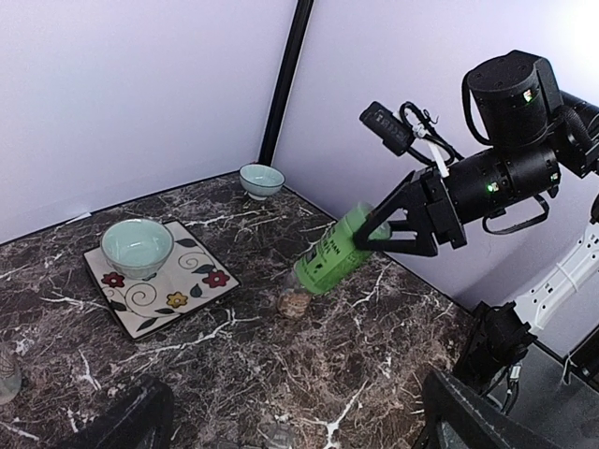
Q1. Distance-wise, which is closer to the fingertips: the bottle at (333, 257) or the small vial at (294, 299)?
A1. The bottle

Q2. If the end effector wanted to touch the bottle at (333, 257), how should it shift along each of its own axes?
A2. 4.0 cm right, 7.6 cm down, 22.4 cm forward

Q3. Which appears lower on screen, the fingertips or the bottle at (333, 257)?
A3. The fingertips

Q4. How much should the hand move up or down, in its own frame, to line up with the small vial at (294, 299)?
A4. 21.6 cm down

